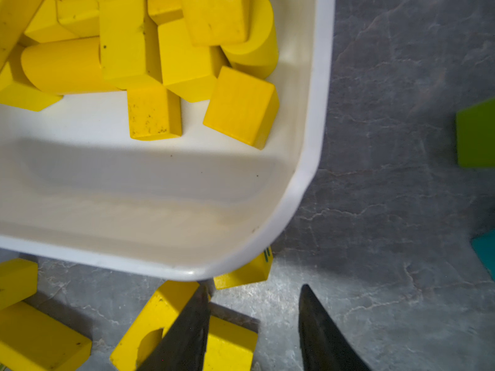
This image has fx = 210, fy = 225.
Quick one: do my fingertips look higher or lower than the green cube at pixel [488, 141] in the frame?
lower

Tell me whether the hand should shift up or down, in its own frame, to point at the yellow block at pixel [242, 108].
up

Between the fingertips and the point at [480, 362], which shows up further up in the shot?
the fingertips

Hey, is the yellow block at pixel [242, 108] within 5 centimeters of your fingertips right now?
no

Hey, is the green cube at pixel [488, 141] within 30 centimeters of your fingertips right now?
yes

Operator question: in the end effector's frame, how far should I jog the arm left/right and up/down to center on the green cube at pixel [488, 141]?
right by 10.6 centimeters, up by 6.1 centimeters

